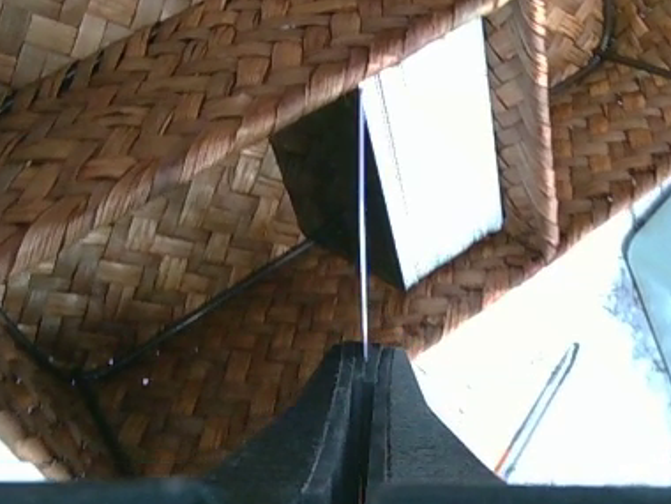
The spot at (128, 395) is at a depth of 23.2 cm.
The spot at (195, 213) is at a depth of 23.6 cm.
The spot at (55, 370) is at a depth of 23.0 cm.
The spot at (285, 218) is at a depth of 25.5 cm.
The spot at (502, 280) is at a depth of 21.7 cm.
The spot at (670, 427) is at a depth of 57.8 cm.
